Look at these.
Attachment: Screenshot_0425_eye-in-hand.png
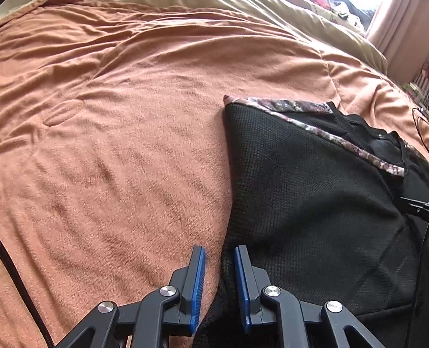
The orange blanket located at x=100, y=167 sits 133 millimetres from the camera.
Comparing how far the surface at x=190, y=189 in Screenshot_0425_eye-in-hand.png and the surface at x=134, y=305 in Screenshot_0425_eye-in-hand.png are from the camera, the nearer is the surface at x=134, y=305 in Screenshot_0425_eye-in-hand.png.
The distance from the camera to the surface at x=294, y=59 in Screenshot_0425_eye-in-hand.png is 295 millimetres.
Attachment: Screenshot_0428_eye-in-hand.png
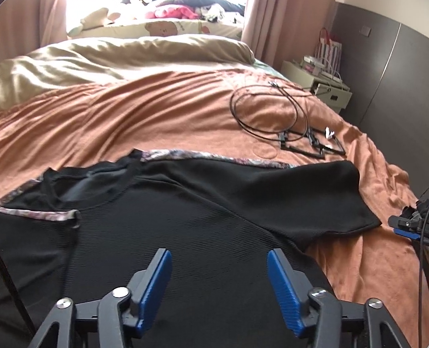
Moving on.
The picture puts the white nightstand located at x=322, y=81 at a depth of 1025 millimetres.
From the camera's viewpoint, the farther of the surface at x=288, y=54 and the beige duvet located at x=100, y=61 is the surface at x=288, y=54.
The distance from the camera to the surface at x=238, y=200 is 280 millimetres.
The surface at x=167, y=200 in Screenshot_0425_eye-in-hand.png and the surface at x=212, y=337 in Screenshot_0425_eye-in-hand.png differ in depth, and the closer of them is the surface at x=212, y=337 in Screenshot_0425_eye-in-hand.png.
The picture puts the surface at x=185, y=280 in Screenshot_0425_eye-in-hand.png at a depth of 79 millimetres.
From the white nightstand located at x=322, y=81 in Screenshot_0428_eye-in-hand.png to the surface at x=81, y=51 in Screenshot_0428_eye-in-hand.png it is 1253 millimetres.
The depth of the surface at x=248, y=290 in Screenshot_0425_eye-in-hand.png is 70 millimetres.
